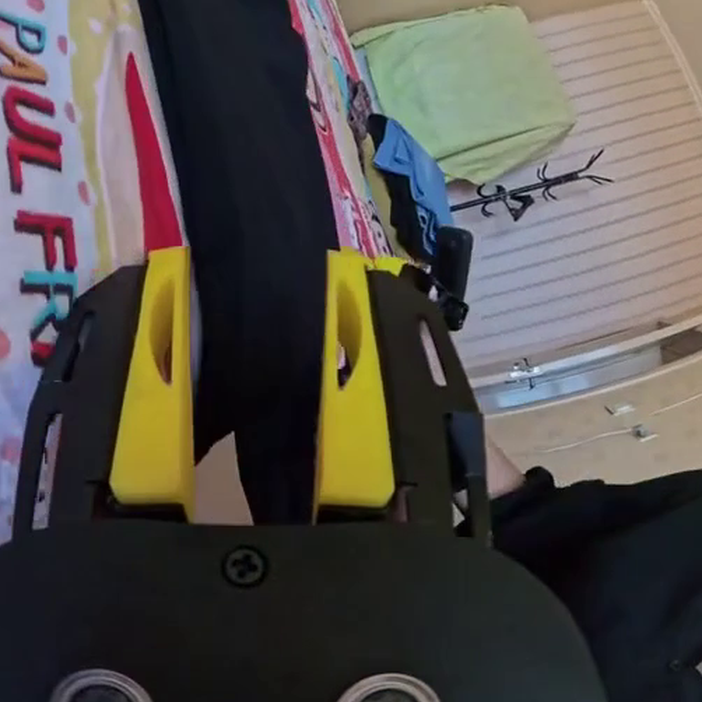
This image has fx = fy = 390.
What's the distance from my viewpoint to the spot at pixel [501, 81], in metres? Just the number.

1.77

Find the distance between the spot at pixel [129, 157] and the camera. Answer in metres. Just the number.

0.12

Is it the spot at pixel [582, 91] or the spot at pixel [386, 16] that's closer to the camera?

spot at pixel [386, 16]

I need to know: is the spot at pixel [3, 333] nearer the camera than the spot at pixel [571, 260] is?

Yes

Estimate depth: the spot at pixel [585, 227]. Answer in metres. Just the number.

2.15

